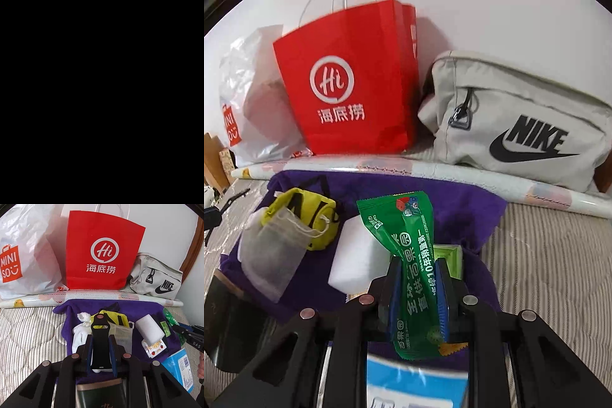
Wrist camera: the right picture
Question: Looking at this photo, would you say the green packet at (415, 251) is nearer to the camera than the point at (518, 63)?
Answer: yep

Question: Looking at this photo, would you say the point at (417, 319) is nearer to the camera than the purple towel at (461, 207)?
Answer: yep

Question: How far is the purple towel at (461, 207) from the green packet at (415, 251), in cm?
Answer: It's about 11.6 cm.

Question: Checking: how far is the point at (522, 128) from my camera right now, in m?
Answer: Looks like 0.210 m.

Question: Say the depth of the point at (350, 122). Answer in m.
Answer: The camera is 0.301 m from the point at (350, 122).

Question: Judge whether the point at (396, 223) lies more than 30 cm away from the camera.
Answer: nope

